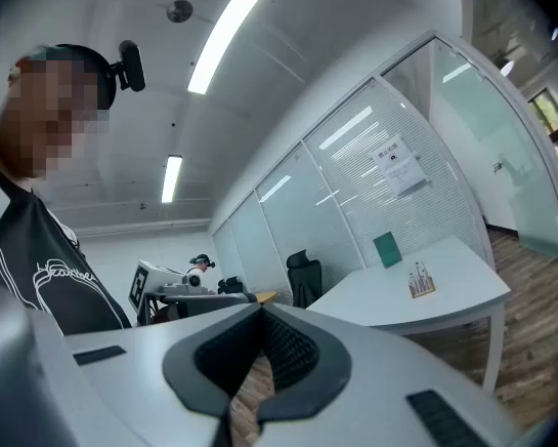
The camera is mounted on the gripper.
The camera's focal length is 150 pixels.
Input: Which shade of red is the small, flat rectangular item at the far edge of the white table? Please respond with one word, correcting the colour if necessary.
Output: Green
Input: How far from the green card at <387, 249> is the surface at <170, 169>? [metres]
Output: around 2.95 metres
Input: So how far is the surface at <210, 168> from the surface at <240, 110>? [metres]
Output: around 1.58 metres
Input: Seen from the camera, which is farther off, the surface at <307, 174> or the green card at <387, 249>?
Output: the surface at <307, 174>
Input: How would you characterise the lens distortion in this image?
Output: The image shows strong wide-angle distortion, with straight edges such as the partition frame appearing curved.
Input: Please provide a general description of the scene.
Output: The photo shows an indoor workspace with glass partitions, a wood-patterned floor and a white table holding a few small items. A person in a dark top, wearing a cap with a device mounted on it, stands at the left with the face pixelated. Another person wearing a cap is visible in the background near some equipment and an office chair.
